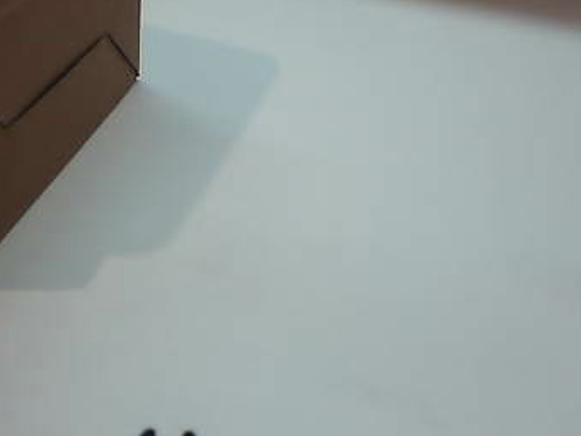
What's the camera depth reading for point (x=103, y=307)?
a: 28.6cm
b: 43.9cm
a: 28.6cm
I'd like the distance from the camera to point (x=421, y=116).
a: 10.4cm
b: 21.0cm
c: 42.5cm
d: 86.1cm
c: 42.5cm
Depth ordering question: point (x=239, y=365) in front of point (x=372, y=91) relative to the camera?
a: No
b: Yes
b: Yes
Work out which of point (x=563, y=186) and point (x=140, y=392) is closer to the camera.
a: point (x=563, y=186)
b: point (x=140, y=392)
b: point (x=140, y=392)
